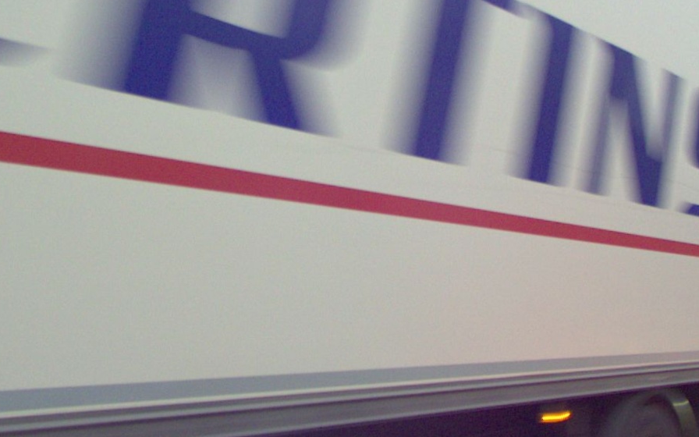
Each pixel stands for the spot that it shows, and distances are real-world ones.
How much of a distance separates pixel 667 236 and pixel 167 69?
3.12 m

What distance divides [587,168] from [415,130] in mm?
1197

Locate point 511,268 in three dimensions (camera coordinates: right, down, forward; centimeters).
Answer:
(69, 21, 334)

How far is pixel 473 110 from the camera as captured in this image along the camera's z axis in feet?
10.4

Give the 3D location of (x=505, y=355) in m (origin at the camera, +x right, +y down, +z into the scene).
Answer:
(0.63, 0.53, 3.12)

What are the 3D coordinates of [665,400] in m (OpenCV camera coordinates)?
(1.97, 1.10, 4.84)

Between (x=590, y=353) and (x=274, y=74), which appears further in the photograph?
(x=590, y=353)

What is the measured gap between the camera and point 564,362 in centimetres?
342

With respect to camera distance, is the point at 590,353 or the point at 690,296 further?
the point at 690,296

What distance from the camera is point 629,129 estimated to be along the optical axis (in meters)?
4.07

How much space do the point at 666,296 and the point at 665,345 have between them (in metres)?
0.35

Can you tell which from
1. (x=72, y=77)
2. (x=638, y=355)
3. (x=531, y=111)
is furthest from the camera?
(x=638, y=355)

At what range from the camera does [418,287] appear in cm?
294

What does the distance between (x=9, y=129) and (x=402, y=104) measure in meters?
1.47

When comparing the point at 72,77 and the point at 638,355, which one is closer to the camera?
the point at 72,77

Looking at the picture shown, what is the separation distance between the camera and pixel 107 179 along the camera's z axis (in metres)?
2.06

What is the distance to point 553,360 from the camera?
11.0ft

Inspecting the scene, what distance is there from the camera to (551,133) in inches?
141

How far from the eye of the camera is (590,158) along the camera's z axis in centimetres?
381

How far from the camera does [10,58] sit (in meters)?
1.89

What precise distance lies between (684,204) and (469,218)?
1948mm

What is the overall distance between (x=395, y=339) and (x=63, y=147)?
1377 mm

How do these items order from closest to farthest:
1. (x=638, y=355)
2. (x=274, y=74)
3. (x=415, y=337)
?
(x=274, y=74) < (x=415, y=337) < (x=638, y=355)
